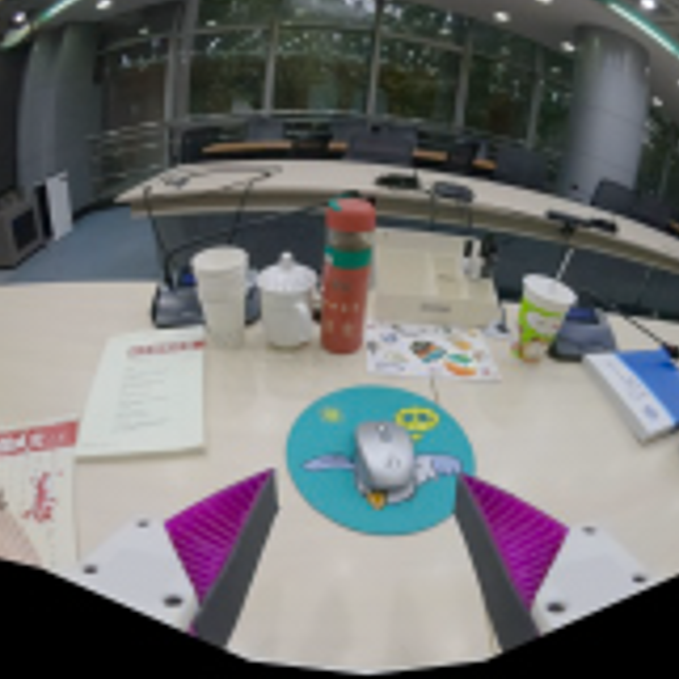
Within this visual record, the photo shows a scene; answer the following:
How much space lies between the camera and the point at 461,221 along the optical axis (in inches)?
61.16

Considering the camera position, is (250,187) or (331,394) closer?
(331,394)

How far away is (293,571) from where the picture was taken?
0.289 meters

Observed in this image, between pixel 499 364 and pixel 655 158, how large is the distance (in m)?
7.753

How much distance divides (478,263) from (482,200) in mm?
1198

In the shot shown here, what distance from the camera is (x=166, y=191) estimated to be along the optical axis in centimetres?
153.3

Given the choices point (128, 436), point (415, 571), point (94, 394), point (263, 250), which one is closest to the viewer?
point (415, 571)

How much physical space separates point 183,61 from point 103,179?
2082 mm

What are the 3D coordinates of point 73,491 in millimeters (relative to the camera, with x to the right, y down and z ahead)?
(-317, 175, 315)

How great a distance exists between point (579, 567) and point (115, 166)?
5.937 metres

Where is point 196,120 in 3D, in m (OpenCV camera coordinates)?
(-2.045, -3.012, 4.155)

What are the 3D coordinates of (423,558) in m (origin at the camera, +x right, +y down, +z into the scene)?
(0.077, 0.211, 0.302)

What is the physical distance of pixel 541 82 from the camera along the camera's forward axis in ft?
13.133

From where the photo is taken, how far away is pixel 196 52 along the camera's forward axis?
354.9cm

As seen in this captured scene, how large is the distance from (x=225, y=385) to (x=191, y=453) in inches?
4.78

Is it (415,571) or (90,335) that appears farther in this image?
(90,335)

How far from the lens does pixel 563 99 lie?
412.2cm

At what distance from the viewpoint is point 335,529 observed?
330 millimetres

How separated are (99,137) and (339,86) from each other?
141.27 inches

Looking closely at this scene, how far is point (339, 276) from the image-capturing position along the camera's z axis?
49.1cm

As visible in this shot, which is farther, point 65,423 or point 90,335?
point 90,335

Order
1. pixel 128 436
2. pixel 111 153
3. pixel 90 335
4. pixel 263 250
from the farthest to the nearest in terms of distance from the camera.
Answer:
pixel 111 153 → pixel 263 250 → pixel 90 335 → pixel 128 436

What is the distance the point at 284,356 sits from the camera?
0.551 meters
